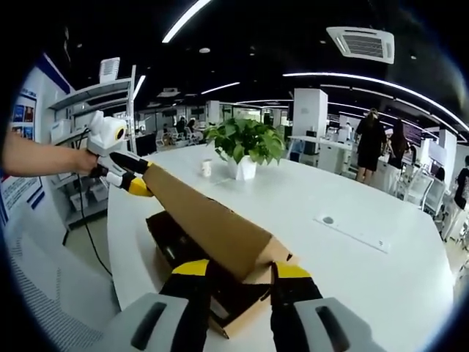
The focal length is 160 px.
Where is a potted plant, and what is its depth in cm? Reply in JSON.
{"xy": [245, 143], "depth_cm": 64.8}
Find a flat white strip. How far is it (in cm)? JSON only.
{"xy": [352, 231], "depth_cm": 39.2}
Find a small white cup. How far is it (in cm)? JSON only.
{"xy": [207, 169], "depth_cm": 79.0}
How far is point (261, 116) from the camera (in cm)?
577.8
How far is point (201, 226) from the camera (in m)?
0.13
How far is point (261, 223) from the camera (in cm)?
45.5
